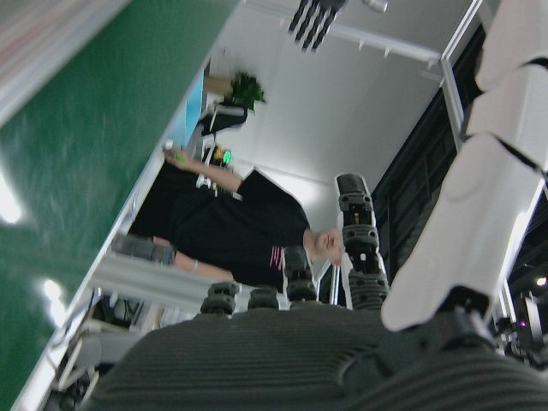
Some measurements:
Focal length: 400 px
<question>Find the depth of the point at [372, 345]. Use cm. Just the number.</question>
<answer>8.8</answer>
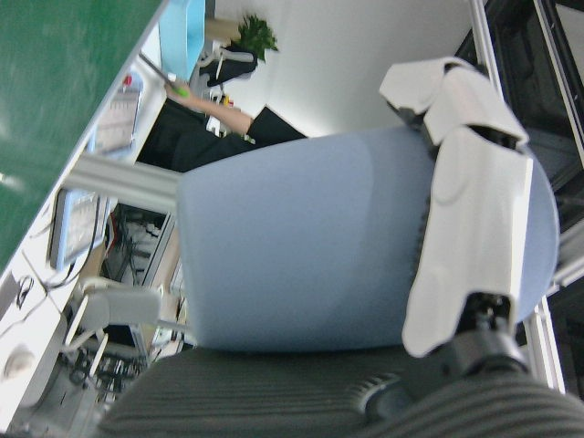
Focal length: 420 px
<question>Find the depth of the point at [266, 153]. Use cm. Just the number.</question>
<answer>13.4</answer>
